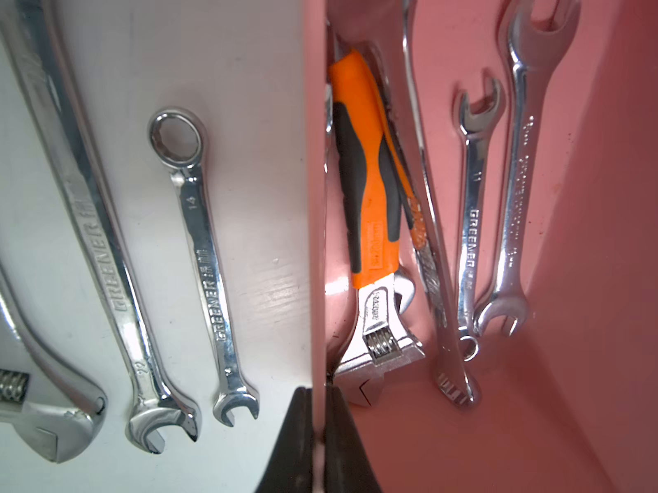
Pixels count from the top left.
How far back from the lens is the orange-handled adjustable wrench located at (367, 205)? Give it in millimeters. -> 132 mm
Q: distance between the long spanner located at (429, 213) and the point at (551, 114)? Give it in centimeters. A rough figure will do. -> 8 cm
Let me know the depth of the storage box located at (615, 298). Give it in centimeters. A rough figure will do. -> 14 cm
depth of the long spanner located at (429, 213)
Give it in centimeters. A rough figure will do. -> 14 cm
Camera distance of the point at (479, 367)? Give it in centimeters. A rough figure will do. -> 19 cm
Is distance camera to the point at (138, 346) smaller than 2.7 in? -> No
